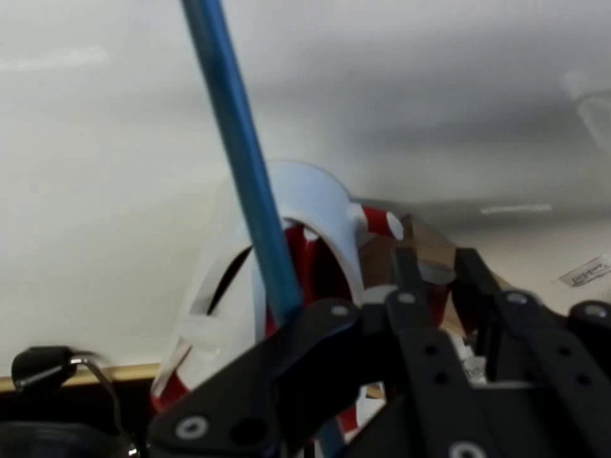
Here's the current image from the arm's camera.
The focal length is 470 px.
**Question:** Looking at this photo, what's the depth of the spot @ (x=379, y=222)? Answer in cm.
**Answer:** 24.1 centimeters.

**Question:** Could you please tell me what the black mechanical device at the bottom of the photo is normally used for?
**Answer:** It is normally used for gripping and holding objects.

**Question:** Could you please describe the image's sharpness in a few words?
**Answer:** Soft and somewhat blurry.

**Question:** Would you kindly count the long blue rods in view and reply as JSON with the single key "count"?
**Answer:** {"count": 1}

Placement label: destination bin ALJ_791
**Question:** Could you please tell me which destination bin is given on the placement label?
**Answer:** ALJ_791

